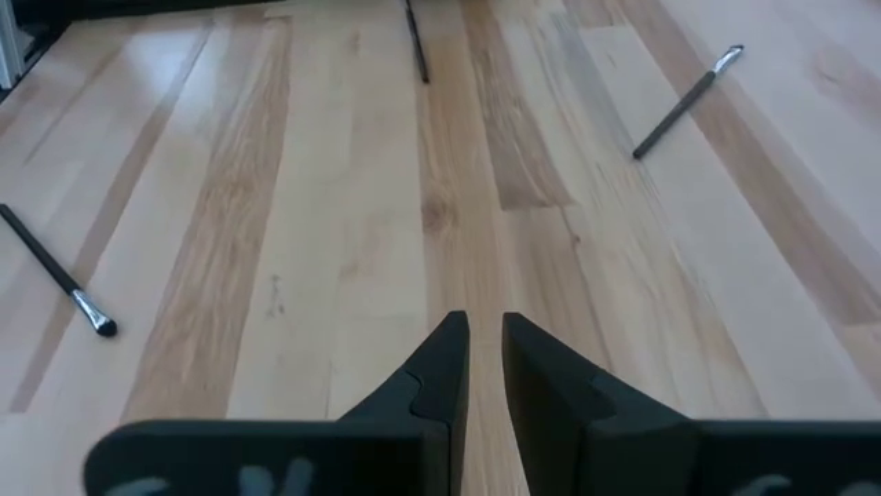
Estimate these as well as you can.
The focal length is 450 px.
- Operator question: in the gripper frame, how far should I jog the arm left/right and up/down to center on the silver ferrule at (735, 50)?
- 7.9 in to the right and 3.1 in up.
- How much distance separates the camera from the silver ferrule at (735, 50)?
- ~12.5 in.
